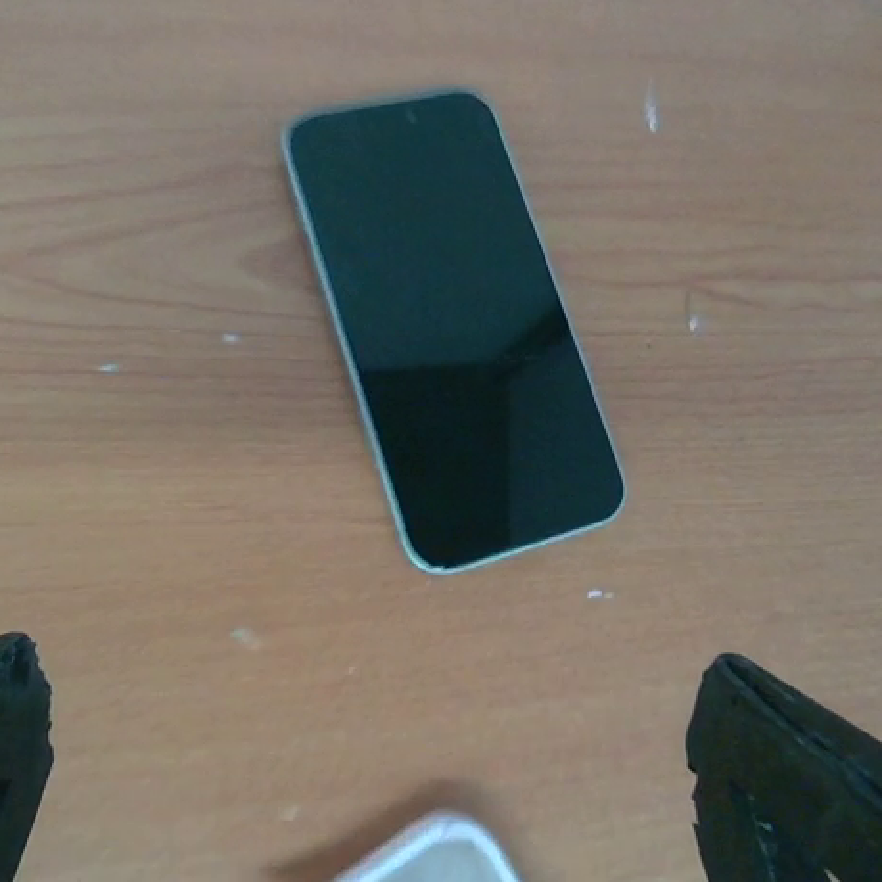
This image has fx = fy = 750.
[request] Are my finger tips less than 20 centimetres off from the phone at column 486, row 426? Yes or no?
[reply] Yes
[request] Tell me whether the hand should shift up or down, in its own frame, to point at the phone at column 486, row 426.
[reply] Down
